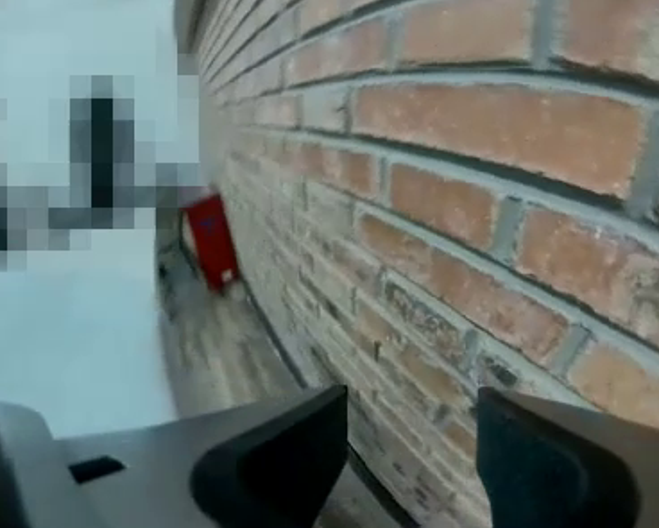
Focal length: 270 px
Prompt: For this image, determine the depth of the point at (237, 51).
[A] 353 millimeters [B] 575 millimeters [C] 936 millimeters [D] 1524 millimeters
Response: [B] 575 millimeters

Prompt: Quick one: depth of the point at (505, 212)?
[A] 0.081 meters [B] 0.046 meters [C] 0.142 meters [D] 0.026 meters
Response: [C] 0.142 meters

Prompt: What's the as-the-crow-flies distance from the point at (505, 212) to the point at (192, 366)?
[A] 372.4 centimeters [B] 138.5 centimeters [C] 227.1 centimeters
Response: [B] 138.5 centimeters

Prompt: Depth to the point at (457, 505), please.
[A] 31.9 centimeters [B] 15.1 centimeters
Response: [A] 31.9 centimeters

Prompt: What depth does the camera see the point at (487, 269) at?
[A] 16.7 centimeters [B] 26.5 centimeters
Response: [A] 16.7 centimeters

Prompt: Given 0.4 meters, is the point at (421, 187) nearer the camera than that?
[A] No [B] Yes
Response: [B] Yes

